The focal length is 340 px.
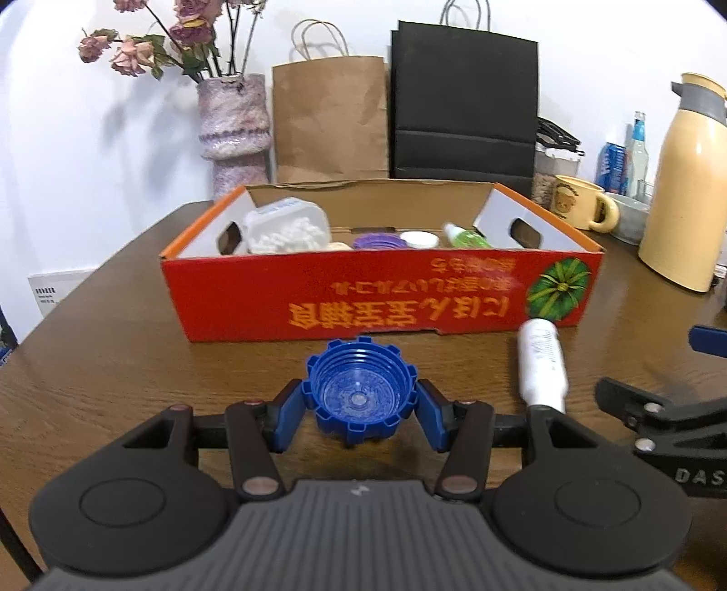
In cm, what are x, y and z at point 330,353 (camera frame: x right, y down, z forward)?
(-1.5, 2.4, 16.1)

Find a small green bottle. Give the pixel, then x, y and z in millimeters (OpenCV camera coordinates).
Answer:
(468, 237), at (113, -68, 339)

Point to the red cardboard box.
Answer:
(382, 296)

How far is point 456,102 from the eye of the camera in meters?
0.477

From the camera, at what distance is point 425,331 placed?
0.829 feet

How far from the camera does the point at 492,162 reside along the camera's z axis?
1.719ft

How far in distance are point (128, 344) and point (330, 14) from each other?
2.132 feet

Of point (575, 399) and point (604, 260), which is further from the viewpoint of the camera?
point (604, 260)

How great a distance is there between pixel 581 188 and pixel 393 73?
38.1 centimetres

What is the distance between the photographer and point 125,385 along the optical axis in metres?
0.198

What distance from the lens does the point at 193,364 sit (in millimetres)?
222

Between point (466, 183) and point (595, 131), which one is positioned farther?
point (595, 131)

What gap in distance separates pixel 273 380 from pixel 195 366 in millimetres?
63

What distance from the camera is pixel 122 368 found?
21.3cm

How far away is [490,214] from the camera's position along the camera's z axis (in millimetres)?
408

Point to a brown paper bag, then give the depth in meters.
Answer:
[330,118], 0.537 meters

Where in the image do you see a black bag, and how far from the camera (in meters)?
(464, 109), 0.483 meters

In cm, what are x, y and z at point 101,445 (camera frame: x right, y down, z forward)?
(-16.2, 8.9, 15.1)

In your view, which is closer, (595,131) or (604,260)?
(604,260)

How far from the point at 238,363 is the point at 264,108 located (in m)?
0.492

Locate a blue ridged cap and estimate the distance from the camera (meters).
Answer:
(361,391), 0.156 meters

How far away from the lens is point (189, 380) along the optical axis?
20.7 cm
